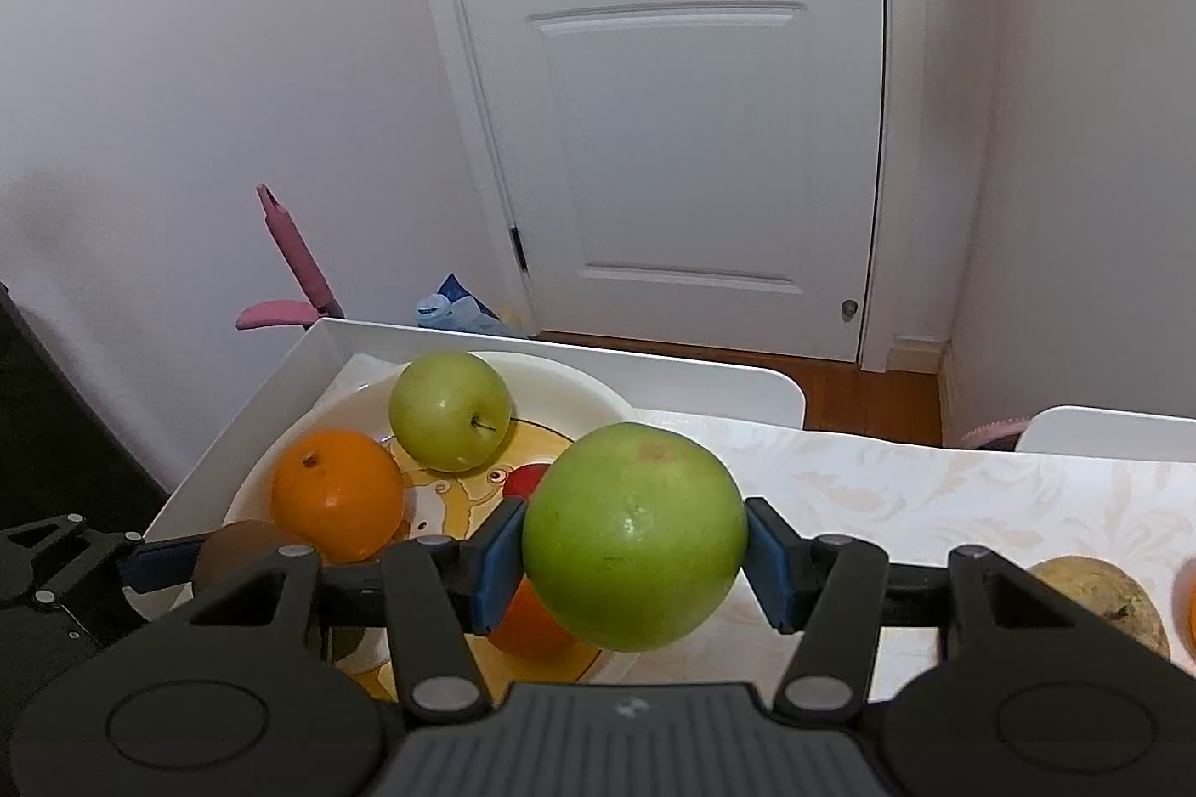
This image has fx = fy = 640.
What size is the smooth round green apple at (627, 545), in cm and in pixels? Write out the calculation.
Real span ≈ 4.7 cm
Edge pixels: (564, 629), (703, 447)
Apparent span = √((703 − 564)² + (629 − 447)²) = 229 px
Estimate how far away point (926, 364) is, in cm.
131.4
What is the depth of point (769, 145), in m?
1.097
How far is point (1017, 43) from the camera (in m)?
0.724
